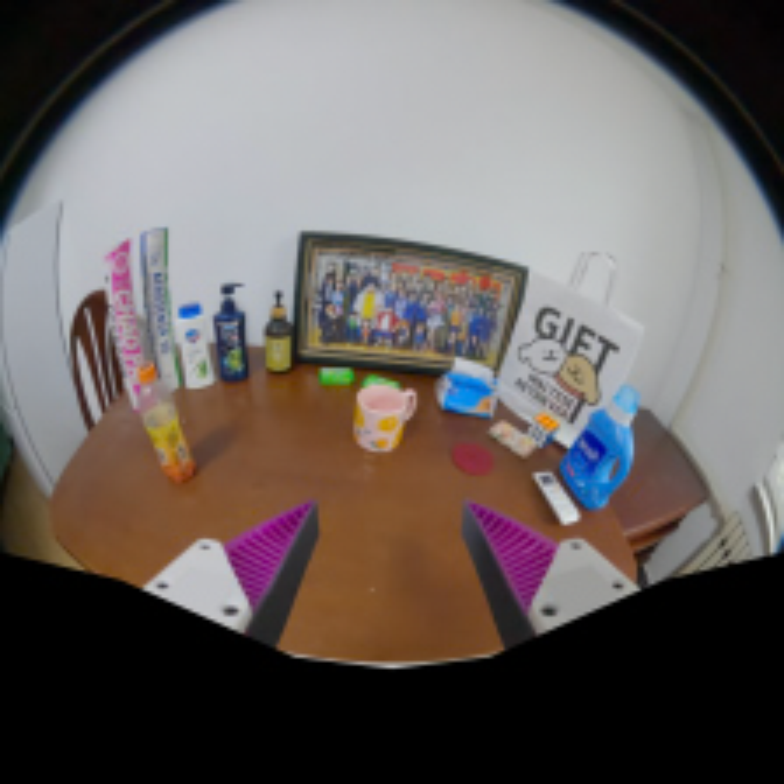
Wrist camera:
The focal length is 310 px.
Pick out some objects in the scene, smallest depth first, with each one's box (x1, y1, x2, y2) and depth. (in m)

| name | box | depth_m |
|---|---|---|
| orange drink bottle | [136, 364, 196, 483] | 0.349 |
| blue detergent bottle | [560, 385, 640, 511] | 0.477 |
| white remote control | [532, 472, 581, 525] | 0.489 |
| pink mug | [354, 385, 416, 452] | 0.527 |
| white shampoo bottle | [175, 304, 217, 388] | 0.564 |
| red round coaster | [452, 444, 494, 476] | 0.595 |
| white gift bag | [500, 252, 644, 444] | 0.611 |
| dark blue pump bottle | [214, 284, 248, 382] | 0.611 |
| blue tissue pack | [438, 371, 497, 416] | 0.699 |
| green box | [318, 368, 354, 385] | 0.741 |
| framed group photo | [294, 231, 528, 374] | 0.767 |

